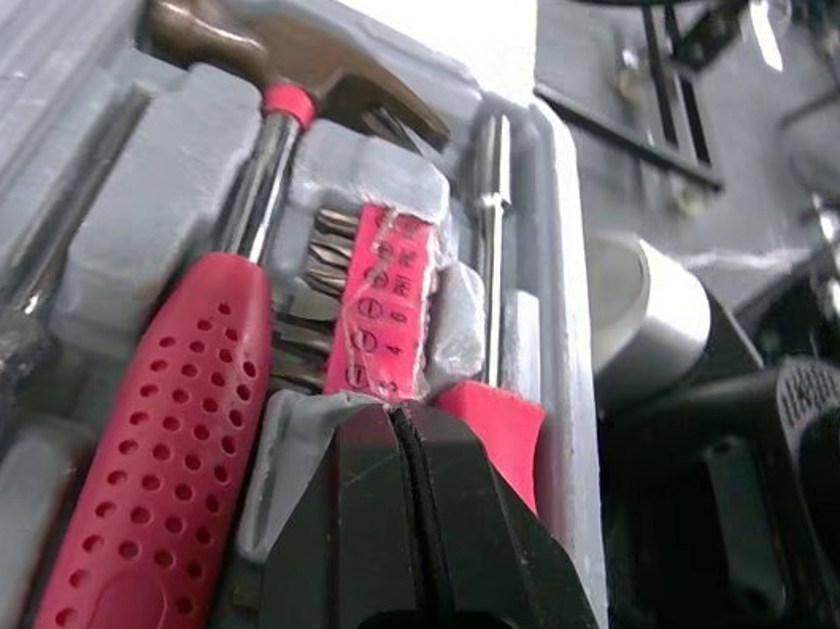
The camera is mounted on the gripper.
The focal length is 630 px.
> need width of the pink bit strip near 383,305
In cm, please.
1.7 cm
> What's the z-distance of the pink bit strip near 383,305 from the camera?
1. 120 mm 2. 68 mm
1.
